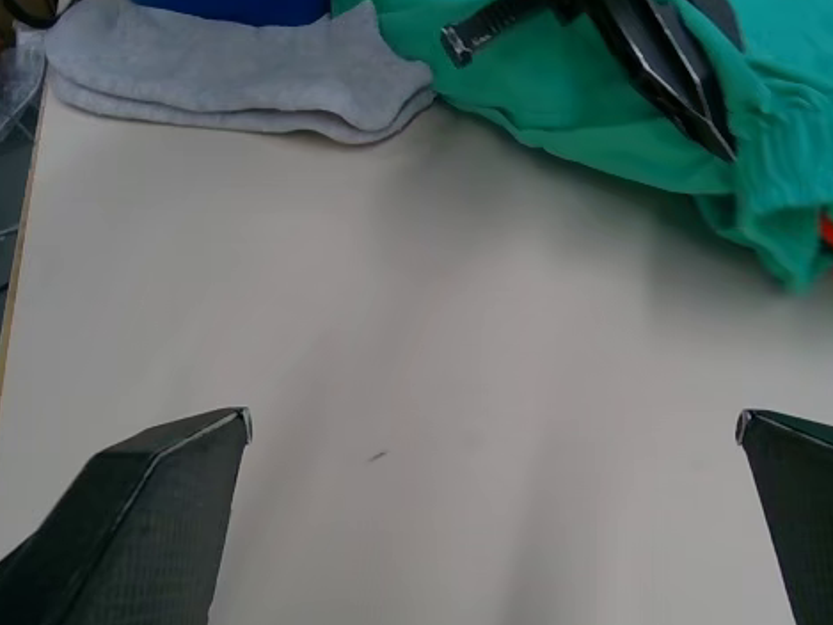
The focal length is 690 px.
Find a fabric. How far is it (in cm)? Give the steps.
Position in the image: (128, 61)
Opposite edges: (51, 68), (428, 73)
Size in pixels = √((428 − 51)² + (73 − 68)²) = 377 px
Physical size ≈ 15.7 cm
Depth = focal length × physical size ÷ size in pixels = 690 × 15.7 ÷ 377 = 28.7 cm
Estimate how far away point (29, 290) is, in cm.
23.4
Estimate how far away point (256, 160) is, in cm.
28.9
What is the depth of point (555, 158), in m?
0.287
